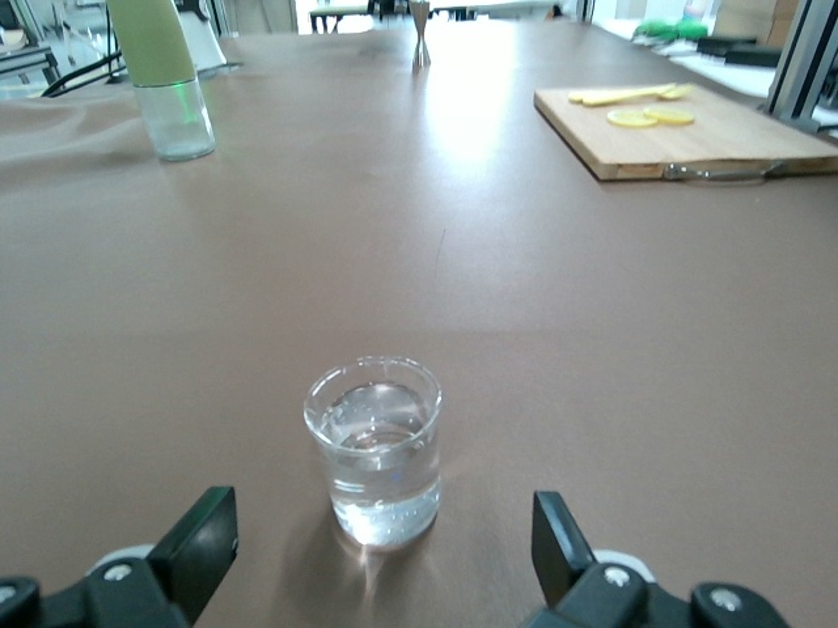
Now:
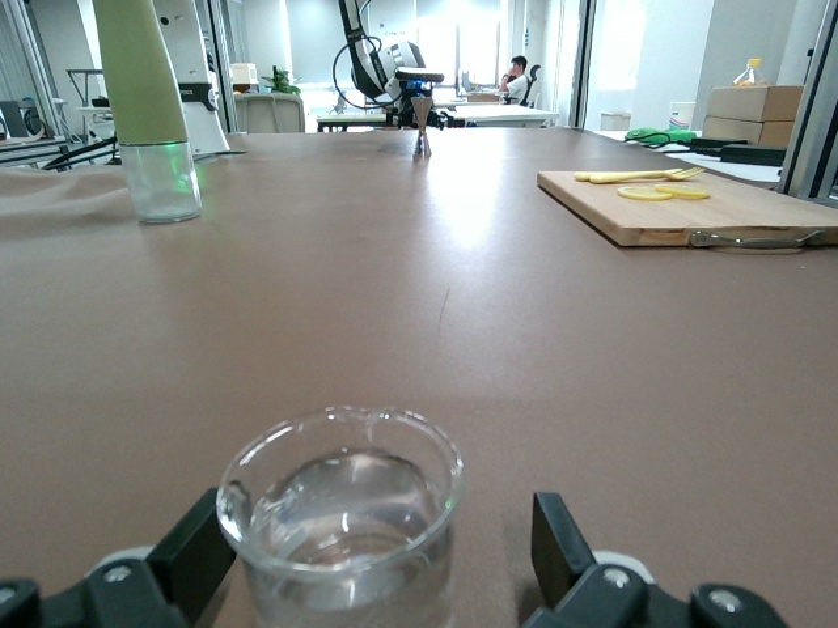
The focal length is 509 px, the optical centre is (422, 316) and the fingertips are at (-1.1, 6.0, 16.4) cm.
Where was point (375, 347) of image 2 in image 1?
[382, 288]
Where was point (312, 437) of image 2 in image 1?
[351, 376]
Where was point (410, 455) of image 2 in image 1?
[412, 386]
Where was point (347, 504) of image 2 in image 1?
[374, 413]
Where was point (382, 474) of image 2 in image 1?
[394, 395]
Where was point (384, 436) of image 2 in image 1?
[395, 373]
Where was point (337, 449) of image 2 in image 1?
[366, 382]
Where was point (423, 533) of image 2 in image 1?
[420, 430]
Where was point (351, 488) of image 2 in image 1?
[376, 404]
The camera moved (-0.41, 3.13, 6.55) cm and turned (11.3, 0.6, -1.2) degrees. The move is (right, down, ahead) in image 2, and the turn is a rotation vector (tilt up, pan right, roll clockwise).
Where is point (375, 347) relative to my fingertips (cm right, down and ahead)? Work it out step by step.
Same point in image 1: (382, 288)
Lens distortion: small
With the camera's turn undone = (382, 288) rotated by (-11.3, -0.6, 1.2) degrees = (376, 388)
Disparity in y = 388 − 347 = 41 px
Pixels from centre = 388 − 316 = 72 px
Depth = (focal length × move down − pixels from centre × move ahead) ÷ disparity = (509 × 3.13 − 72 × 6.55) ÷ 41 = (1593.17 − 471.6) ÷ 41 = 1121.57 ÷ 41 = 27.4 cm
Right of the camera = (x − centre x) × depth ÷ focal length = (375 − 422) × 27.4 ÷ 509 = -2.5 cm
Down from the camera = (y − centre y) × depth ÷ focal length = (347 − 316) × 27.4 ÷ 509 = 1.7 cm
Offset = (right, down, depth) − fingertips = (-2.5, 1.7, 27.4) − (-1.1, 6.0, 16.4) = (-1.4, -4.3, 11.0) cm
If I closed now, would that point be between the fingertips? no
